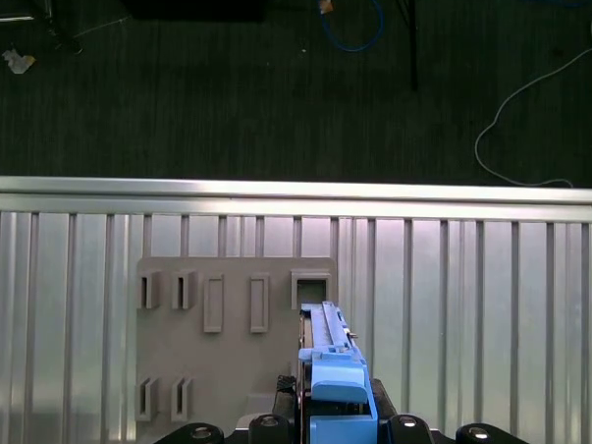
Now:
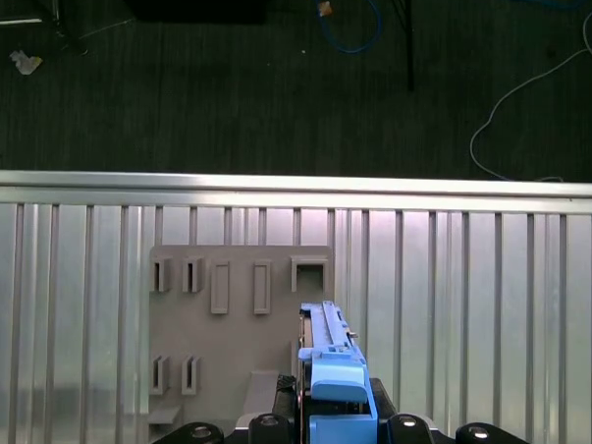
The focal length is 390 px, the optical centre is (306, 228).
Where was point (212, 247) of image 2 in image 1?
[205, 259]
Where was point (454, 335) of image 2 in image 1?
[467, 354]
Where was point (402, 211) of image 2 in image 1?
[411, 220]
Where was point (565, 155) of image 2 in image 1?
[573, 157]
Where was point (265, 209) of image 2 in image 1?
[263, 218]
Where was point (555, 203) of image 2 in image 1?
[575, 211]
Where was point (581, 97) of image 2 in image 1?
[589, 97]
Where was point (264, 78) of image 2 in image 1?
[263, 77]
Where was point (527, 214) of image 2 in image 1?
[547, 223]
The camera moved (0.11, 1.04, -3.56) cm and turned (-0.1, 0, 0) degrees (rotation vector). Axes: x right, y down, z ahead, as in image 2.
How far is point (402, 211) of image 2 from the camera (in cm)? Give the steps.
Match in image 1: (411, 220)
Lens distortion: small
Corrected for the turn = (411, 220) rotated by (0.1, 0, 0) degrees = (411, 219)
Disparity in x = 411 - 402 = 9 px, too small to triangulate
Depth by eye ≈ 45.9 cm
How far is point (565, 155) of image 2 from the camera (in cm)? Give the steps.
Match in image 1: (573, 157)
Lens distortion: small
Corrected for the turn = (573, 157) rotated by (0.1, 0, 0) degrees = (573, 156)
Disparity in x = 573 - 565 = 8 px, too small to triangulate
Depth by eye ≈ 132.3 cm
